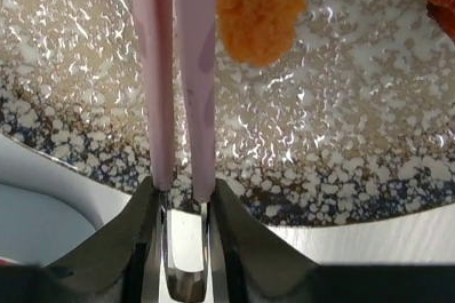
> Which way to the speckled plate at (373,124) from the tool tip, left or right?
Should be right.
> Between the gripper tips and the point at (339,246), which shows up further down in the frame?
The point at (339,246) is further down in the frame.
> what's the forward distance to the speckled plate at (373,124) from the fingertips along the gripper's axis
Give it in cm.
Approximately 2 centimeters.
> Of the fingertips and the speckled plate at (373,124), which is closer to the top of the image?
The speckled plate at (373,124) is closer to the top edge than the fingertips.
